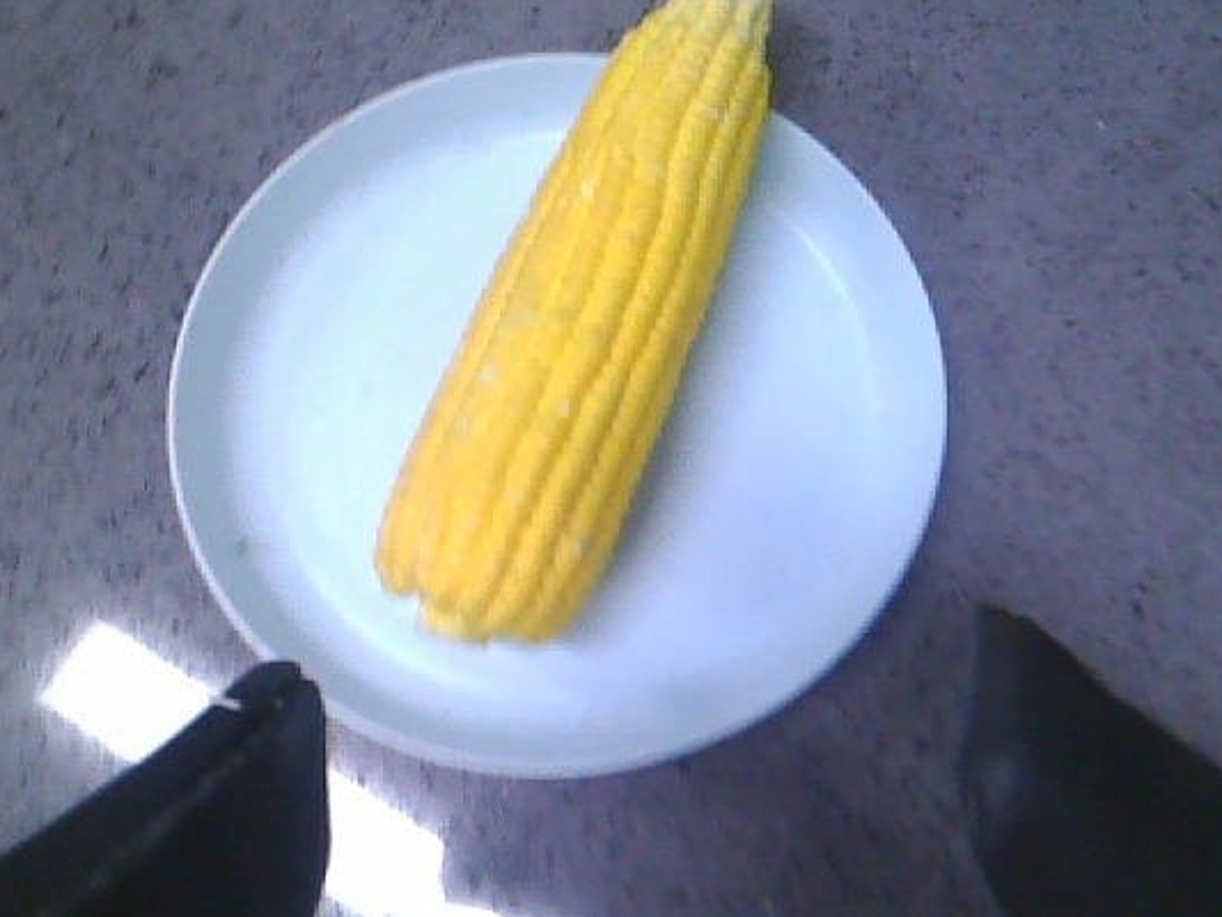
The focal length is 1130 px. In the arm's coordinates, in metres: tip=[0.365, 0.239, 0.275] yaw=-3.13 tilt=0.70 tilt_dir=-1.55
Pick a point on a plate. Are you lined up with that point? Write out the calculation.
Plate: pixel (771, 533)
Spot straight below the gripper: (665, 791)
Gap right in the image ≈ 0.028 m
Gap up in the image ≈ 0.060 m
Image right, in the arm's axes = (cos(yaw), sin(yaw)) = (cos(-3.13), sin(-3.13)) = (-1.000, -0.012)
Image up, in the arm's axes = (-sin(yaw), cos(yaw)) = (0.012, -1.000)
Move = gap right × image right + gap up × image up = 0.028 × (-1.000, -0.012) + 0.060 × (0.012, -1.000) = (-0.027, -0.060) m
New position = tip + move = (0.365, 0.239) + (-0.027, -0.060) = (0.338, 0.179) m
Distance to move = √((-0.027)² + (-0.060)²) = 0.066 m
Lined up (within 0.02 m)? 0.066 ≥ 0.02, so no
